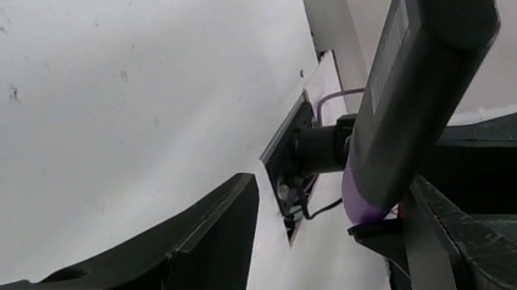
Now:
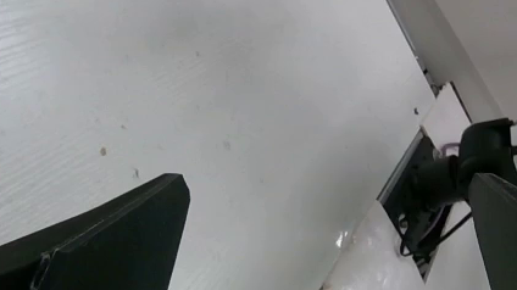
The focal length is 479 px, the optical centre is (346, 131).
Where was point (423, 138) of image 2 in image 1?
[304, 102]
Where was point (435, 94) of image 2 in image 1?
[318, 59]
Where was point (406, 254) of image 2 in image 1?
[279, 218]
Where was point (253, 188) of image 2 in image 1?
[146, 131]
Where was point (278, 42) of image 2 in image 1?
out of view
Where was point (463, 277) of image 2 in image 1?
[320, 243]
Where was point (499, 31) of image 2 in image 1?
[387, 11]
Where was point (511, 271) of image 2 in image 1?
on the gripper
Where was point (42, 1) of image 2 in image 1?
out of view
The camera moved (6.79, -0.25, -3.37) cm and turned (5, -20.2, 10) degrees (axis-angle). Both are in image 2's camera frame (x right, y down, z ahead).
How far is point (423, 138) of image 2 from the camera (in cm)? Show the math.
Match in image 1: (304, 102)
Lens distortion: small
Corrected for the turn = (304, 102) rotated by (-5, 20.2, -10) degrees = (474, 137)
Parallax in x = 474 - 423 = 51 px
Pixels from centre = 474 - 346 = 128 px
Depth = (focal length · move right - pixels from centre · move ahead) / parallax = (479 · 6.79 - 128 · (-3.37)) / 51 = (3252.41 - (-431.36)) / 51 = 3683.77 / 51 = 72.2 cm
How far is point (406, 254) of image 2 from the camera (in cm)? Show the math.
Match in image 1: (279, 218)
Lens distortion: small
Corrected for the turn = (279, 218) rotated by (-5, 20.2, -10) degrees = (470, 260)
Parallax in x = 470 - 406 = 64 px
Pixels from centre = 470 - 346 = 124 px
Depth = (focal length · move right - pixels from centre · move ahead) / parallax = (479 · 6.79 - 124 · (-3.37)) / 64 = (3252.41 - (-417.88)) / 64 = 3670.29 / 64 = 57.3 cm
